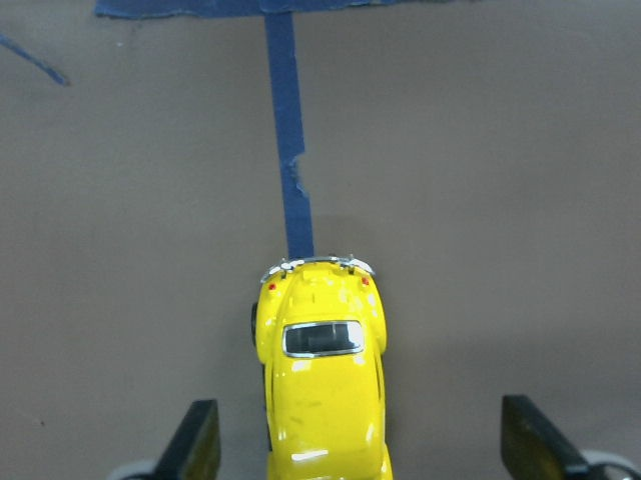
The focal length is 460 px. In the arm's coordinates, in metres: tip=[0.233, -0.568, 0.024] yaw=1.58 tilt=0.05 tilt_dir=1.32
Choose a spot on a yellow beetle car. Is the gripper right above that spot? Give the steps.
Yellow beetle car: at (318, 332)
Going straight down, the gripper lands at: (357, 410)
Error right in the picture ~ -0.013 m
Error up in the picture ~ 0.028 m
Picture right, in the arm's axes = (cos(yaw), sin(yaw)) = (cos(1.58), sin(1.58)) = (-0.009, 1.000)
Picture up, in the arm's axes = (-sin(yaw), cos(yaw)) = (-1.000, -0.009)
Move = error right * picture right + error up * picture up = -0.013 * (-0.009, 1.000) + 0.028 * (-1.000, -0.009) = (-0.028, -0.013) m
Target = tip + move = (0.233, -0.568) + (-0.028, -0.013) = (0.205, -0.581) m
Length of the move = sqrt((-0.028)**2 + (-0.013)**2) = 0.031 m
Lined up (within 0.02 m)? 0.031 >= 0.02, so no
